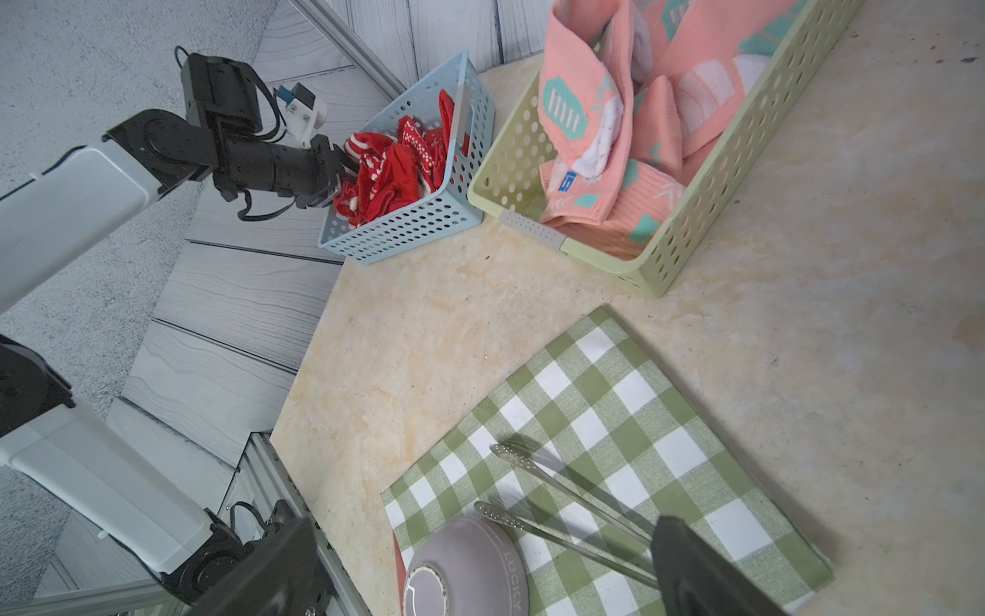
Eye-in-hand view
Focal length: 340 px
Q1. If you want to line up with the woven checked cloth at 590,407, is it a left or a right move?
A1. Right.

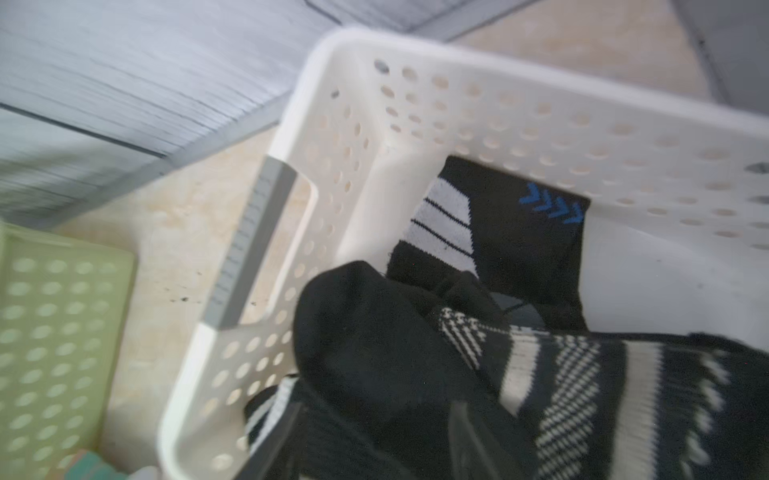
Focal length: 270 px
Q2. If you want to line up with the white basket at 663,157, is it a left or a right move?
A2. Right.

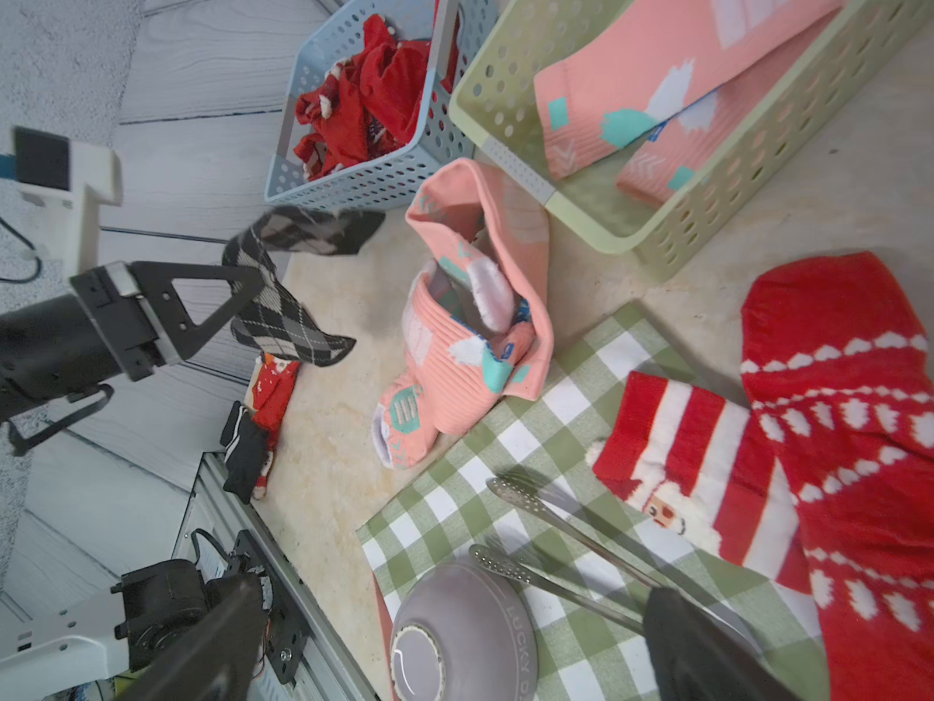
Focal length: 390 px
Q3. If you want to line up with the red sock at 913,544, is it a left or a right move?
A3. Right.

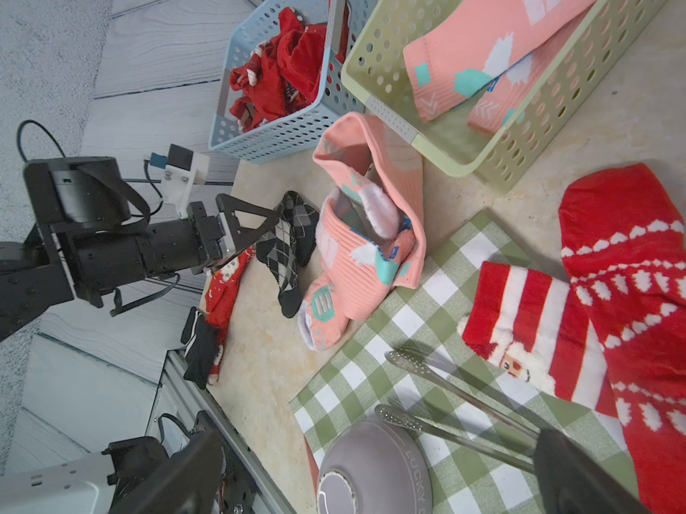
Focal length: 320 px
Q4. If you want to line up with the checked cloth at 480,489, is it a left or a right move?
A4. Right.

